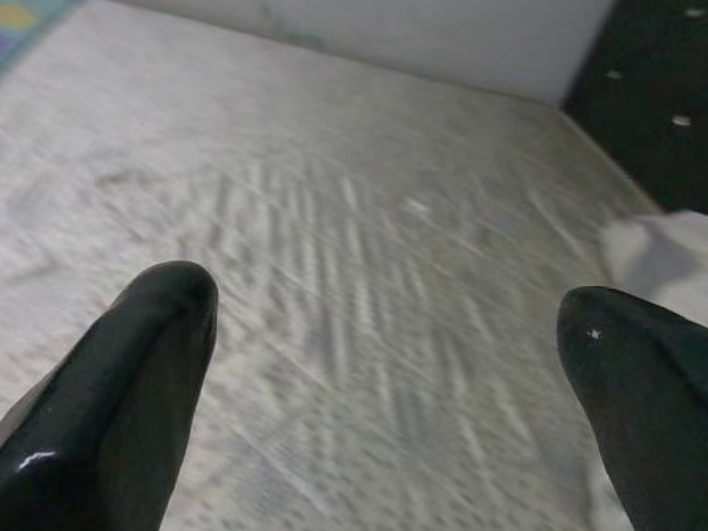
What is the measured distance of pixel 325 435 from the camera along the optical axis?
479mm

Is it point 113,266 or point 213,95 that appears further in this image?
point 213,95

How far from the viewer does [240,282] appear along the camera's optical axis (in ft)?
1.96

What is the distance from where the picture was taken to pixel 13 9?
3.080 ft

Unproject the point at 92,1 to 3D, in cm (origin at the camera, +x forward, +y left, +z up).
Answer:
(107.1, 52.1, 52.5)

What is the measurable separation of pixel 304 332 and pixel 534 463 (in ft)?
0.86

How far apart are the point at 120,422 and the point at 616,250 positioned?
0.87 meters

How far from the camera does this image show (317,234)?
2.311 feet

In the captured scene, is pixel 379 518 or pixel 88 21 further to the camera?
pixel 88 21

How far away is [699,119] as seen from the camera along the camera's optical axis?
1.04 meters

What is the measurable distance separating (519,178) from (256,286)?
0.62m

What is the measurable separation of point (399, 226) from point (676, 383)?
709 millimetres

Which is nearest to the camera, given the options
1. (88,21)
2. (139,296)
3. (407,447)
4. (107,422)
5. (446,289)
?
(107,422)

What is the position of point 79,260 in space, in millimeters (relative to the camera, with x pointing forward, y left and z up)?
(559, 286, 5)

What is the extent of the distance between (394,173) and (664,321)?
0.83m

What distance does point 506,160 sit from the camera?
3.490ft

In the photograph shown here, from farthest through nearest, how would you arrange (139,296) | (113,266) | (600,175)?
(600,175) → (113,266) → (139,296)

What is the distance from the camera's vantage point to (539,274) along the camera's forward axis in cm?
78.6

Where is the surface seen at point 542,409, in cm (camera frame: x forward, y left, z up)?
(58.0, -20.4, -15.6)

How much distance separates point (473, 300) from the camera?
69.2cm

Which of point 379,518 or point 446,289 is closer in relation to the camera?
point 379,518

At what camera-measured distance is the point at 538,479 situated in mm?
508

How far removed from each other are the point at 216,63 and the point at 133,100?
24.1 centimetres
